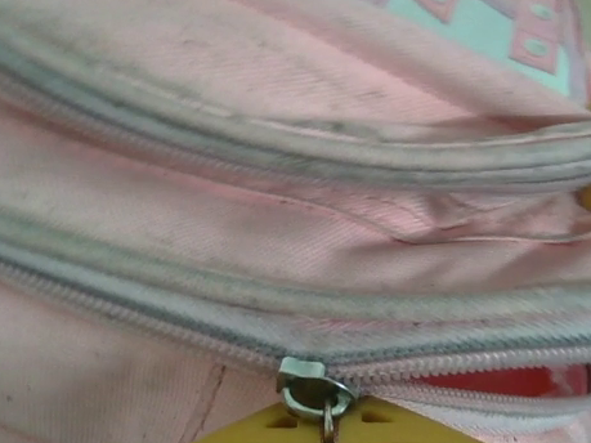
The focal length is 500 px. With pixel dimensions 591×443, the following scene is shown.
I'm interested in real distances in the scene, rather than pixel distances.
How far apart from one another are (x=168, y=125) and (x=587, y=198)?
3.67 inches

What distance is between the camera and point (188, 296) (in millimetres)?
80

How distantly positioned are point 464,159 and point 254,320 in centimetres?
4.7

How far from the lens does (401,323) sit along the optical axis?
81 mm

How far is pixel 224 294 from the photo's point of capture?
0.260 feet

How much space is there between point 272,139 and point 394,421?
50 millimetres

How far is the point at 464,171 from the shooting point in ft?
0.296

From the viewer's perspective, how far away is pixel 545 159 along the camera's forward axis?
3.75 inches

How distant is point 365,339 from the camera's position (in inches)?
3.11

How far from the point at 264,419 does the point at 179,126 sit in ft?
0.163

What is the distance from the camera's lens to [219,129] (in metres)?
0.085

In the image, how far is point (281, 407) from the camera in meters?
0.084

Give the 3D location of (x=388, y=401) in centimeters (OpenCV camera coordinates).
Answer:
(1.6, 3.1, 8.6)

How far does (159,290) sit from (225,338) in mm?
13

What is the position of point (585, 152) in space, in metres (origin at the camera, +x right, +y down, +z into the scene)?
(0.059, -0.014, 0.099)

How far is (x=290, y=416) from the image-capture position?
8.1cm

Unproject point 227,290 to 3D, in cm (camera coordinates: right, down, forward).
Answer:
(-1.1, 1.1, 7.9)
